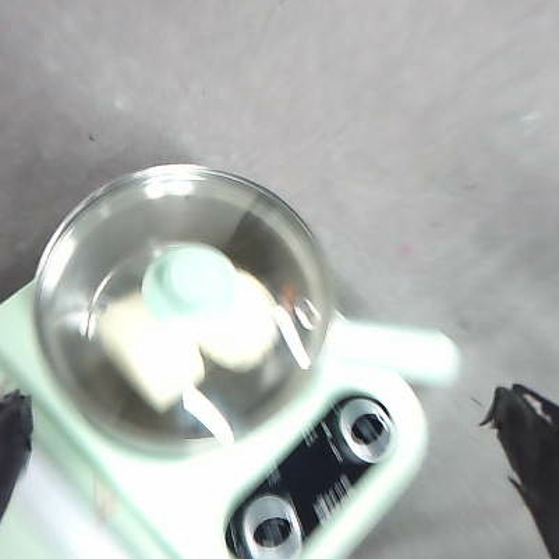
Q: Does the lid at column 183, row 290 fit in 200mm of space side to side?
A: Yep.
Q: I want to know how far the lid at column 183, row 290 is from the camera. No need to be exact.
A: Approximately 29cm.
